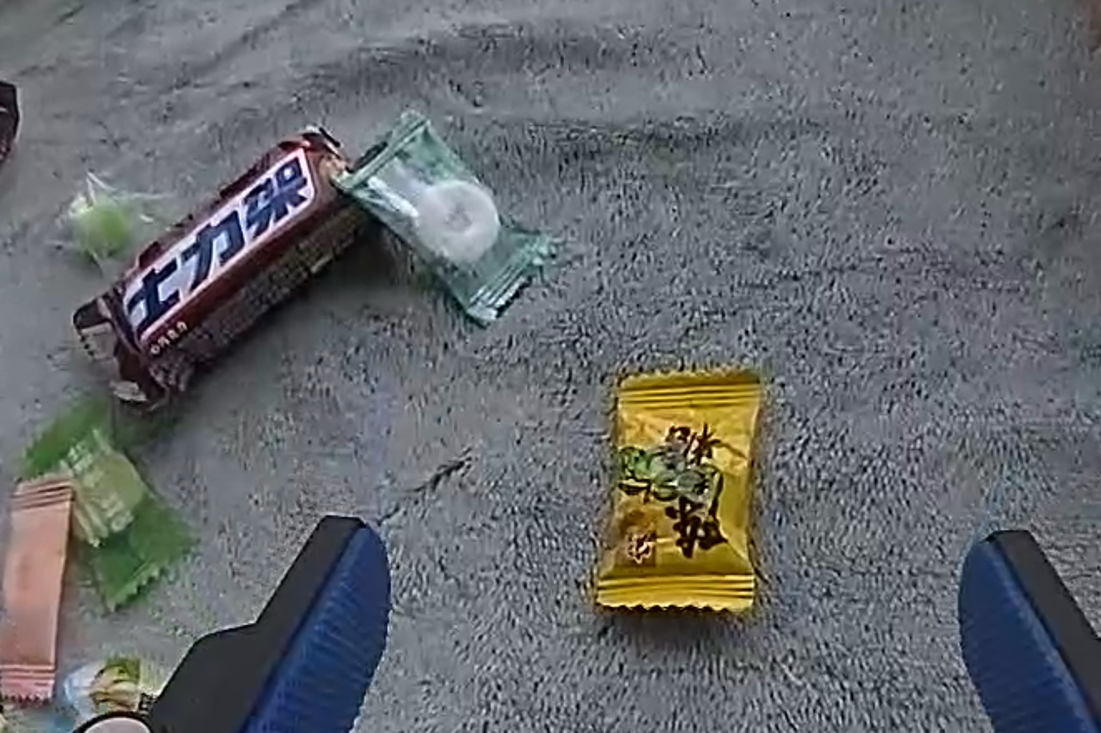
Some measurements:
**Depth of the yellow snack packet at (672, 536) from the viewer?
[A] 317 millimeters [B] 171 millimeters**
B

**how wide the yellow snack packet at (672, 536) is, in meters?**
0.024 meters.

